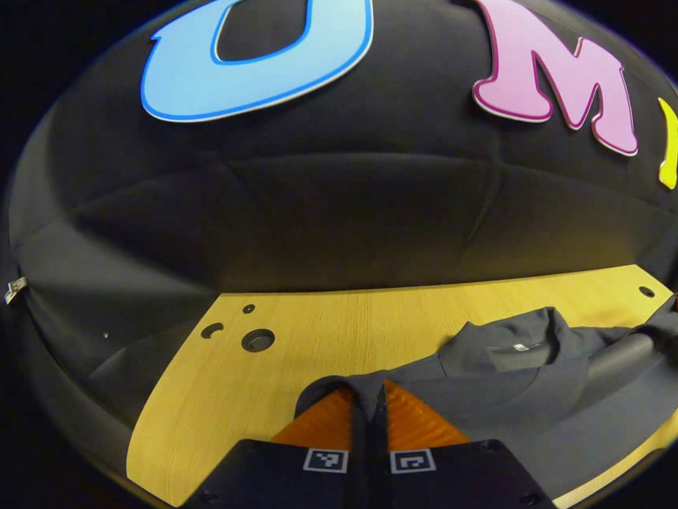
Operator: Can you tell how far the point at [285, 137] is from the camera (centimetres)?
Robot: approximately 25.0cm
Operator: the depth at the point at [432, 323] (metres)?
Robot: approximately 0.327m
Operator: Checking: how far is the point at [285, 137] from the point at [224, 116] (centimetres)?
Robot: approximately 8.0cm
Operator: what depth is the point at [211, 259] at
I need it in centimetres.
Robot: approximately 37.2cm
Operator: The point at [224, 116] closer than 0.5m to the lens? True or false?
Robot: true
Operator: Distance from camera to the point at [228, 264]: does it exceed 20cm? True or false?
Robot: true
